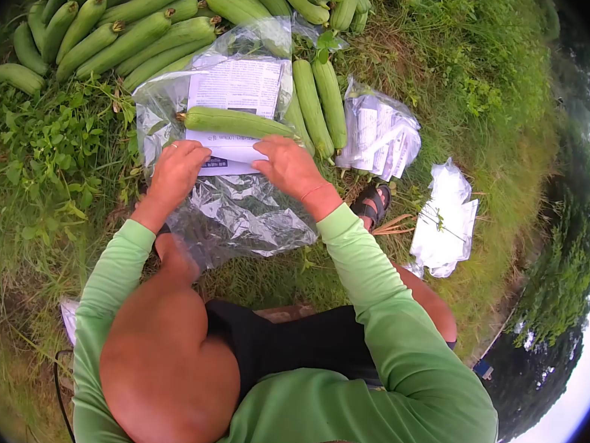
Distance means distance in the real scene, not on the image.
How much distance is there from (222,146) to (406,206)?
62.5 centimetres

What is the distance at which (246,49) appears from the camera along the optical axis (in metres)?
0.383

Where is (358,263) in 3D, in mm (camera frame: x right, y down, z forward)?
(97, 63, 340)

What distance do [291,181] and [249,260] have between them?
0.315 meters

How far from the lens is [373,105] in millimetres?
527

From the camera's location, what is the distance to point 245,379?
9.81 inches

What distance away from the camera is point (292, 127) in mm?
504

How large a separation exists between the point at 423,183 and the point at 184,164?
73.0 centimetres

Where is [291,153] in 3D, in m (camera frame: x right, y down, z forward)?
(-0.005, -0.113, 0.372)

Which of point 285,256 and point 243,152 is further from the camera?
point 285,256

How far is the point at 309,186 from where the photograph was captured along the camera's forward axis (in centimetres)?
36.5

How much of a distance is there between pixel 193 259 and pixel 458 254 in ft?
3.856

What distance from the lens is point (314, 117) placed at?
0.510 m

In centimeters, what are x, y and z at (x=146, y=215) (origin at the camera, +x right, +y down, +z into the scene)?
(-24.6, -1.1, 32.6)

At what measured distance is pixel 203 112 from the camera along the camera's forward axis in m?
0.392

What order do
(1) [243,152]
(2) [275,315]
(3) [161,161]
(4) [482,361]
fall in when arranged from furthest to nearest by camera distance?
(4) [482,361], (2) [275,315], (1) [243,152], (3) [161,161]

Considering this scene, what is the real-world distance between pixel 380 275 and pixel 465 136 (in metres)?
0.945

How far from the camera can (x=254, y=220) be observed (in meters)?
0.528

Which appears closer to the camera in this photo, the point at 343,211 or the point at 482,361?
the point at 343,211

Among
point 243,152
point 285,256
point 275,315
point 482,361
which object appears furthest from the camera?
point 482,361

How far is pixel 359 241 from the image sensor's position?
1.147ft

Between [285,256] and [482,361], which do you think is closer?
[285,256]

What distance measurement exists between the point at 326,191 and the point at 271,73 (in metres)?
0.302
